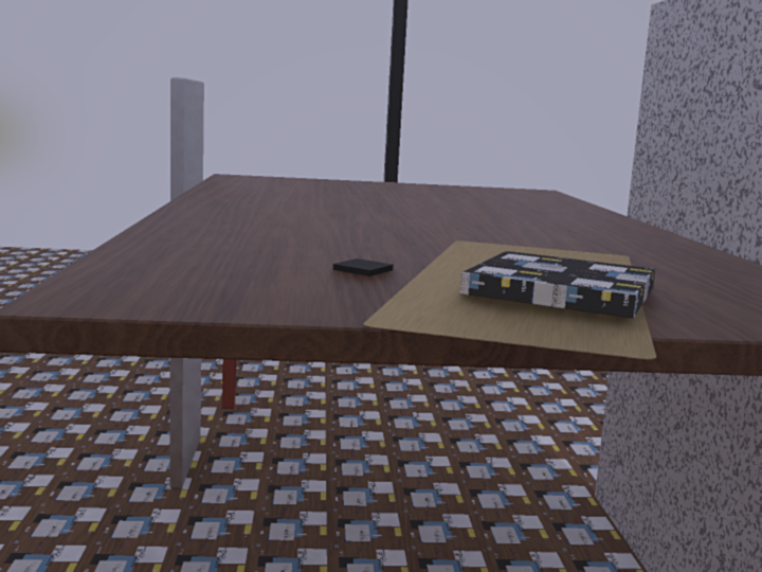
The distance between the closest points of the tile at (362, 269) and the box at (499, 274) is 9.9 centimeters.
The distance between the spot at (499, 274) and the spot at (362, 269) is 15.0 centimeters.
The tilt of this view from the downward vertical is 78 degrees.
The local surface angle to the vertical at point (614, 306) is 0 degrees.
